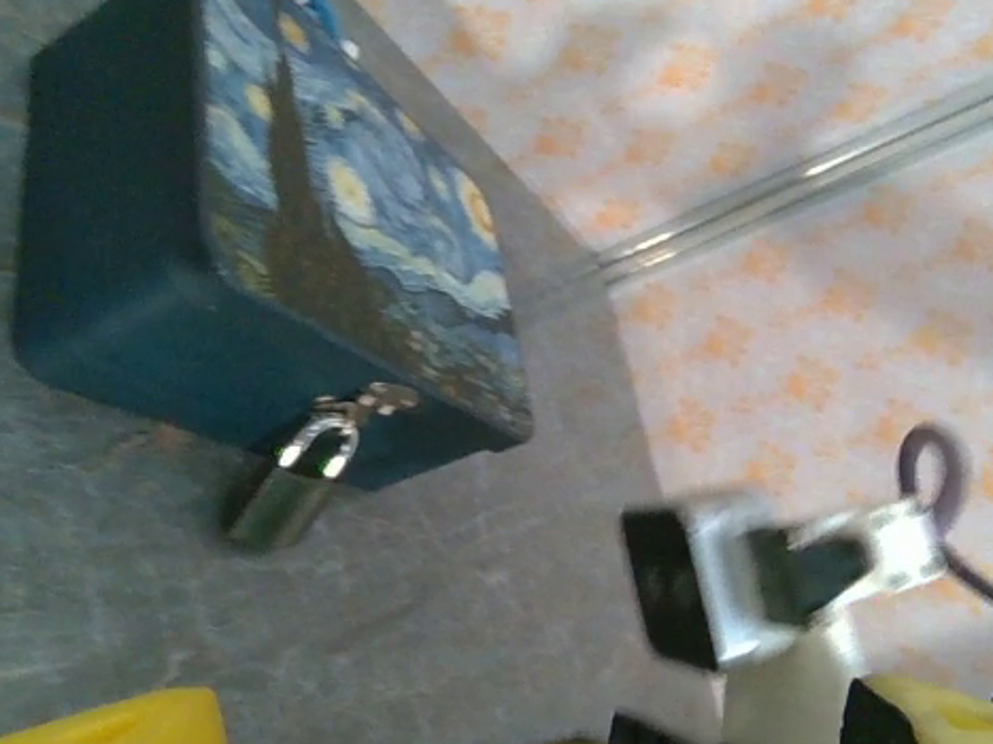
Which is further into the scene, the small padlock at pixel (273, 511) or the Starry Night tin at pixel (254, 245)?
Looks like the small padlock.
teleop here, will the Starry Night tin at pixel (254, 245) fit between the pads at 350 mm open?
Yes
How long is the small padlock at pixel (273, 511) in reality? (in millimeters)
It comes to about 54 mm.
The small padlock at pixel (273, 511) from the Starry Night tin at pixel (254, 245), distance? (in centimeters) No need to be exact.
About 10 cm.
